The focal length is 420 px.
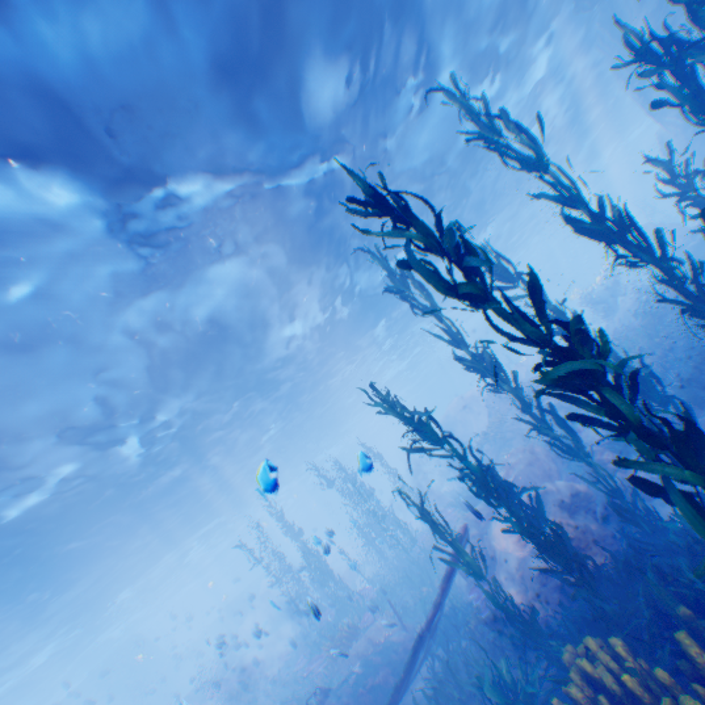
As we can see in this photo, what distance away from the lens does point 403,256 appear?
23813 millimetres

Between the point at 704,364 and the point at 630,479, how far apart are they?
12422 mm

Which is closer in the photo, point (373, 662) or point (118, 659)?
point (373, 662)

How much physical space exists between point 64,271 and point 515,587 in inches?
490

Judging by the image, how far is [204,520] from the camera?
3593 cm

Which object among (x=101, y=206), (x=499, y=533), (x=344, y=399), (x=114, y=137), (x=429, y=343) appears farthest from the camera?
(x=429, y=343)

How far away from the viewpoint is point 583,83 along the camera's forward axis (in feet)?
79.0

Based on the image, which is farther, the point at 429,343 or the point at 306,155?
the point at 429,343

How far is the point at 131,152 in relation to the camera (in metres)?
8.83

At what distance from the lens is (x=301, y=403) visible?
101ft

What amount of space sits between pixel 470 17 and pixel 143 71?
10.4 metres

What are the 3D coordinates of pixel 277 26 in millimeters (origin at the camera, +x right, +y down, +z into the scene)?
(-1533, -6686, 9149)

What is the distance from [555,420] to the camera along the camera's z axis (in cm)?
804

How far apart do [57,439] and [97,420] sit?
1267 millimetres

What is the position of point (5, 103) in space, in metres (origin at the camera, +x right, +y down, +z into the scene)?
(-5.38, -3.85, 6.87)

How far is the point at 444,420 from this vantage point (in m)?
34.2

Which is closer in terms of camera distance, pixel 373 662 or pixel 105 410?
pixel 373 662

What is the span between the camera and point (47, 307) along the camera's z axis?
9.96 m

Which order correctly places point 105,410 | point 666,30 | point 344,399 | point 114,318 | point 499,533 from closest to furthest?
point 666,30, point 499,533, point 114,318, point 105,410, point 344,399

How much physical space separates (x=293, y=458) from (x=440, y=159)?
33.6 meters

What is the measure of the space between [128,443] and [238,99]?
44.5ft

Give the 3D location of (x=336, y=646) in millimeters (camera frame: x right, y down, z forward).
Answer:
(-593, 11325, 15460)

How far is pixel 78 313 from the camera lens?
10679 millimetres
